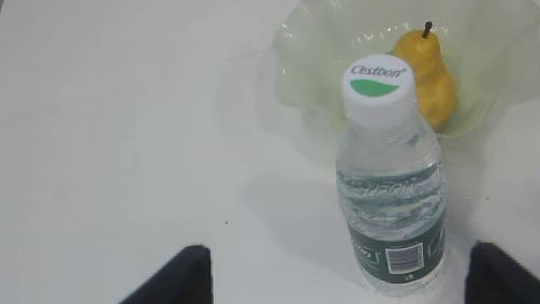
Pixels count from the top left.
Question: Suppose the image is mirrored top-to-bottom; is the white cap at pixel column 378, row 85 then positioned lower in it than the bottle at pixel column 390, row 175?
A. yes B. no
Answer: A.

Question: Measuring in pixels up from the bottom edge of the photo, is the white cap at pixel column 378, row 85 at a greater height than the bottle at pixel column 390, row 175?
A. no B. yes
Answer: B.

Question: Say the bottle at pixel column 390, row 175 is blown rightward. Does it drift toward the middle or the edge of the image?
A. the edge B. the middle
Answer: A.

Question: To move the white cap at pixel column 378, row 85 toward the frame edge it is already nearest, should the wrist yaw left or right?
A. right B. left
Answer: B.

Question: Stitching this image onto the right end of a panorama, would the bottle at pixel column 390, row 175 sit nearer the stitch line than the far edge?
A. no B. yes
Answer: A.

